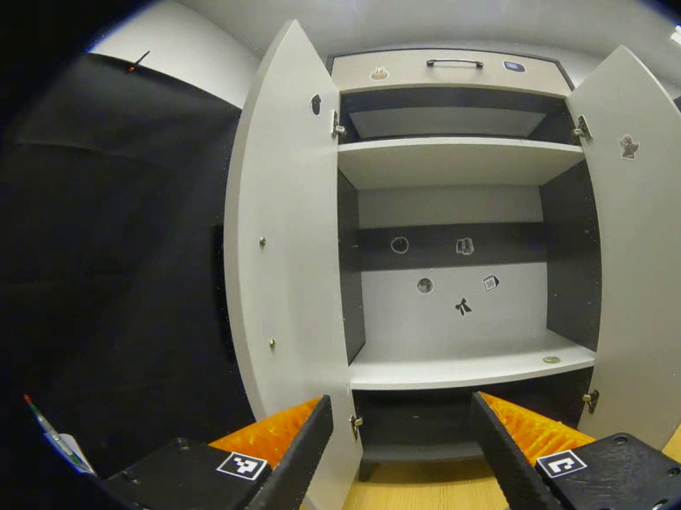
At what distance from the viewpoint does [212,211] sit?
97.9cm

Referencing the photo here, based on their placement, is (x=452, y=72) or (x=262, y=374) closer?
(x=262, y=374)

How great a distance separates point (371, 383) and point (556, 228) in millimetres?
574

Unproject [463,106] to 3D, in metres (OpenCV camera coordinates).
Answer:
(0.244, -0.380, 0.488)

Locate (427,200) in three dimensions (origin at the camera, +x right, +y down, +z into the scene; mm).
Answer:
(216, -162, 678)

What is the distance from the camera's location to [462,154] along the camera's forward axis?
455 millimetres

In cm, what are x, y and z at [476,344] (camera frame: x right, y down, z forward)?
(30.9, 23.6, 55.8)

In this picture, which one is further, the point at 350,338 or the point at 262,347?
the point at 350,338

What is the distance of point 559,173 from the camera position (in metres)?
0.466

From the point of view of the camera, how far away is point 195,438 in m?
0.704

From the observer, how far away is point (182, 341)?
800mm

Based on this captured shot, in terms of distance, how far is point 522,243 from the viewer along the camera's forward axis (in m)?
0.606

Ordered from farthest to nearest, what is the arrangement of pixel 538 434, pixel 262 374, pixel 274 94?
1. pixel 274 94
2. pixel 262 374
3. pixel 538 434

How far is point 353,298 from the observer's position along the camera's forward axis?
588mm

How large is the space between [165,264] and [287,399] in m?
0.781

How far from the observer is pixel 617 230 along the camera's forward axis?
280mm

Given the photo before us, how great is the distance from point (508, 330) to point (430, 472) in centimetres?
46.7

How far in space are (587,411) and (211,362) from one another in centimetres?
111.3

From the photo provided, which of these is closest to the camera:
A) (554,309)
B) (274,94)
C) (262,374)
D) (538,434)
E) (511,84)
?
(538,434)

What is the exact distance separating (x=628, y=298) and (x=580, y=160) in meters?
0.325

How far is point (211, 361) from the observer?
877 mm

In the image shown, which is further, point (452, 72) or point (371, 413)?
point (371, 413)

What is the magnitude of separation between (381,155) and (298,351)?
0.405m
